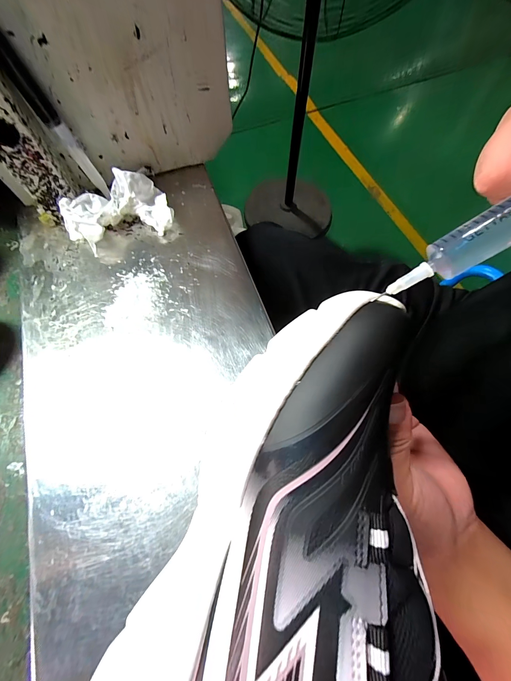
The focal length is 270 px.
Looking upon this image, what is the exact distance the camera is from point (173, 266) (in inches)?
11.47

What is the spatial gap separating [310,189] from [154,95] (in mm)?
1119

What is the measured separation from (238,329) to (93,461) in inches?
6.56

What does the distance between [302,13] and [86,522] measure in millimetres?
1050

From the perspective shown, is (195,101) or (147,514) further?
(195,101)

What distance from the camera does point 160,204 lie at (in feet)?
1.012

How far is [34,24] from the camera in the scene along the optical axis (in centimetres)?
21.1

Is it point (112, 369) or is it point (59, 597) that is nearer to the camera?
point (59, 597)

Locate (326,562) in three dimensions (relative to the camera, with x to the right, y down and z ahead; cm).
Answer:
(2.4, 7.6, 9.1)

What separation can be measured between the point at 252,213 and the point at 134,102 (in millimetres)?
1019

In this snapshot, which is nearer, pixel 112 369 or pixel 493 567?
pixel 493 567

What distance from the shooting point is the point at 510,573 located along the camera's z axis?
15.8cm

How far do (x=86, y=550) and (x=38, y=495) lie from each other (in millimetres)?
59

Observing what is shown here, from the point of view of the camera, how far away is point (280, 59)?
160.5cm

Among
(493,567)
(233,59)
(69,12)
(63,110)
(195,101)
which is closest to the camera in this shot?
(493,567)

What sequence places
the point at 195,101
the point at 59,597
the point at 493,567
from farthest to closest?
the point at 195,101
the point at 59,597
the point at 493,567

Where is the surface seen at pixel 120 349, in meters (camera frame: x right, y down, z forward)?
(-0.133, 0.009, 0.262)

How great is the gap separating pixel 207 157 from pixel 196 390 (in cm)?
30.4

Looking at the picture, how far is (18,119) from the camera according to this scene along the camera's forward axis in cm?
22.7

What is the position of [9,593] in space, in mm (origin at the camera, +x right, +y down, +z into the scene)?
(-196, 201, 211)

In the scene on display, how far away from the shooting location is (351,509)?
0.094 meters

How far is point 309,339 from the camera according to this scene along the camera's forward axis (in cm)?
11.3

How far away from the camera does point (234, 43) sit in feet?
6.021
